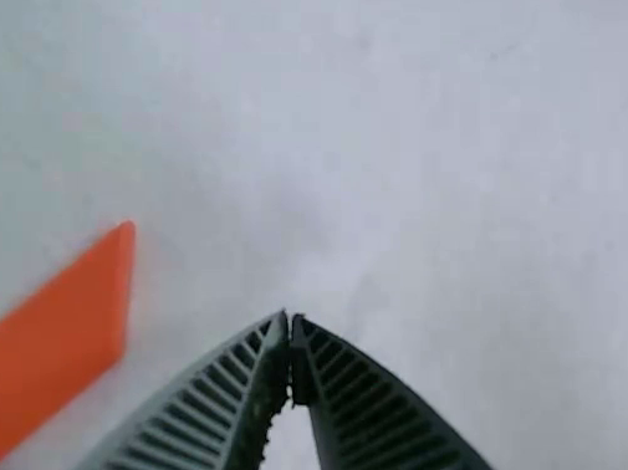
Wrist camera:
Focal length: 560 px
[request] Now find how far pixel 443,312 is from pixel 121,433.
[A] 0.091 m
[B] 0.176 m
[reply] A
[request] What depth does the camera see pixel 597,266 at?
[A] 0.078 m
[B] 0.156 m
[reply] B
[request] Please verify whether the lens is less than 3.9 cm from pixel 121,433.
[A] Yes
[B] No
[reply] B
